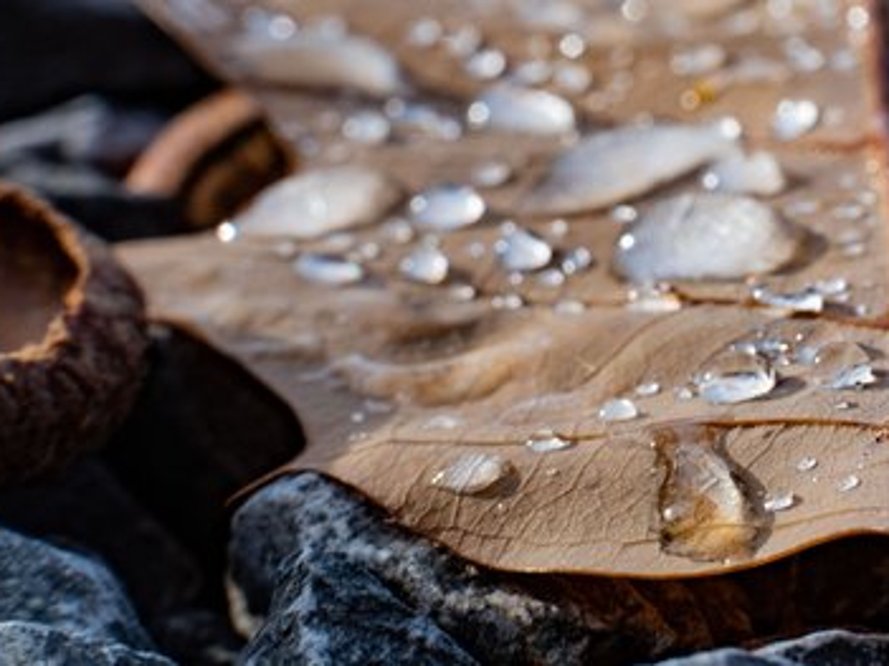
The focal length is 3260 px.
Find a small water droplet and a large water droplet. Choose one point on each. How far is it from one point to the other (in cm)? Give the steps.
Small water droplet: pixel (705, 239), depth ≈ 18.7 cm
Large water droplet: pixel (626, 165), depth ≈ 19.6 cm
Offset in the image plane ≈ 0.7 cm
Depth offset = 19.6 − 18.7 = 0.9 cm
Distance = √(offset in the image plane² + depth offset²) = √(0.7² + 0.9²) = 1.1 cm
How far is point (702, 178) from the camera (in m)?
0.19
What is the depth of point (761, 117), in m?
0.20
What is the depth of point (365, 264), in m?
0.19
